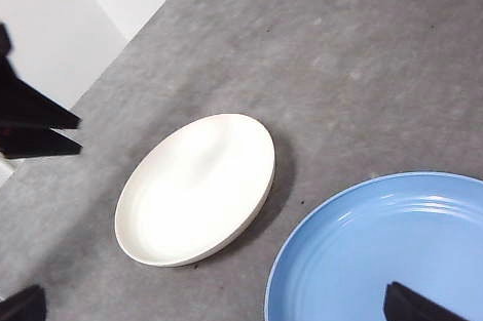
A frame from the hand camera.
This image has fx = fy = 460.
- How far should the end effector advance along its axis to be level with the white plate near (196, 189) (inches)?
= 14.9
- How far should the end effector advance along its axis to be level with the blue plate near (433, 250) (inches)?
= 7.7
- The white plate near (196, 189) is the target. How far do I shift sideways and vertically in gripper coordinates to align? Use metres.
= 0.020 left and 0.118 down
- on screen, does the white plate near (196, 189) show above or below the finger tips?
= above
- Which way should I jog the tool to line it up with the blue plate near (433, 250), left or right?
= right
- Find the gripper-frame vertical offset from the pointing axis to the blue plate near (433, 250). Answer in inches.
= 3.7 down
